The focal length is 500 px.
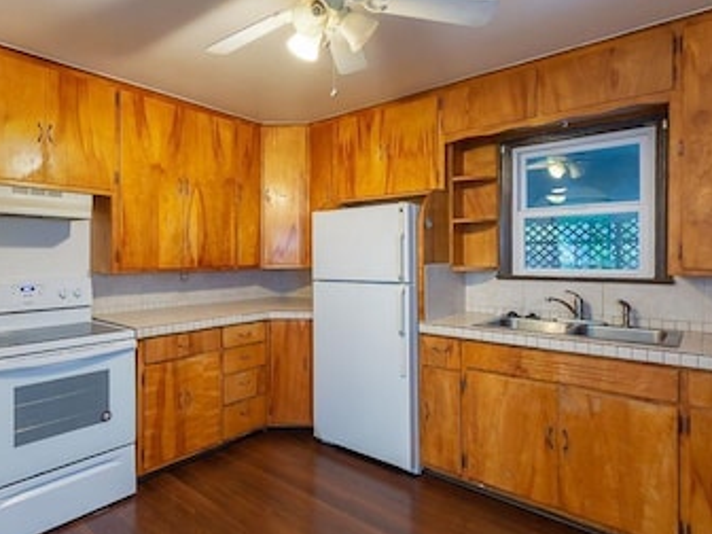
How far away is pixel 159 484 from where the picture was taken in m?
2.66

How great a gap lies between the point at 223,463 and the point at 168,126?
2.16m

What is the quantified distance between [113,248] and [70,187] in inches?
17.1

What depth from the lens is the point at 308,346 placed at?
3.58 meters

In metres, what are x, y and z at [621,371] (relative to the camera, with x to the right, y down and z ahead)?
(1.11, 0.46, 2.45)

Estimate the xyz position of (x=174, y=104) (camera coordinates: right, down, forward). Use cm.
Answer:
(-120, -105, 312)

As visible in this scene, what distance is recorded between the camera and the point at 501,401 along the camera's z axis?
2.79 metres

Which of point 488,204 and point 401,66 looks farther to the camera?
point 488,204

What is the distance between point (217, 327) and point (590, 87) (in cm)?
239

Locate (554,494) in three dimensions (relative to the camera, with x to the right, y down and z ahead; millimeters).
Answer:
(902, 1095, 2625)

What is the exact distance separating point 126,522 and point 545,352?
7.20ft

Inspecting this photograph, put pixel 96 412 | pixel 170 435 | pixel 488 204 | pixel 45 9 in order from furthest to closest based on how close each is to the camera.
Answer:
pixel 488 204
pixel 170 435
pixel 96 412
pixel 45 9

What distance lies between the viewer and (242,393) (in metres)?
3.30

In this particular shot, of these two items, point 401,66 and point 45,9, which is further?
point 401,66

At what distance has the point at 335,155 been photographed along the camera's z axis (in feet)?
12.2

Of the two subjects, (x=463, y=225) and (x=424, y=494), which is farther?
(x=463, y=225)

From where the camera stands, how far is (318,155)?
150 inches

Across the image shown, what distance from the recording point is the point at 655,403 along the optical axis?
239 centimetres

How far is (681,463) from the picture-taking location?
7.67 ft

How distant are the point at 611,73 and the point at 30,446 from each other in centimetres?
324

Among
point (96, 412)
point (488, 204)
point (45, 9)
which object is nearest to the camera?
point (45, 9)

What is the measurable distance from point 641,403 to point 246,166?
2734 mm

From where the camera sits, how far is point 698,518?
2.30 m
